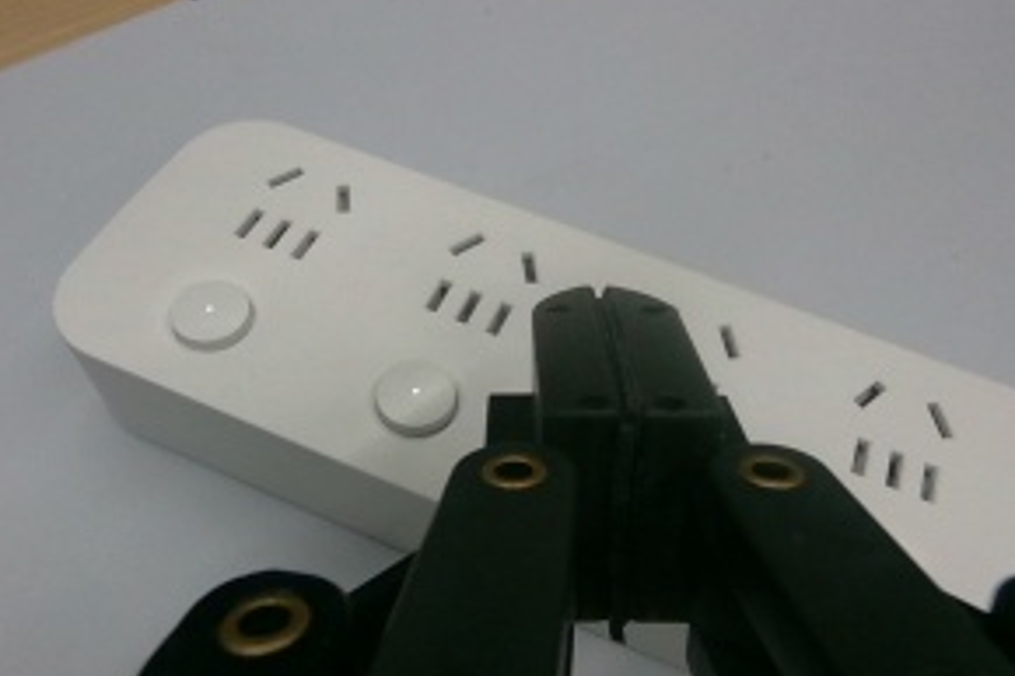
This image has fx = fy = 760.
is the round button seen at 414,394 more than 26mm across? no
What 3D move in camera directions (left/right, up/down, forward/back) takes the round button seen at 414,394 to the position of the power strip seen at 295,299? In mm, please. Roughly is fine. 25mm left, 18mm up and 10mm forward
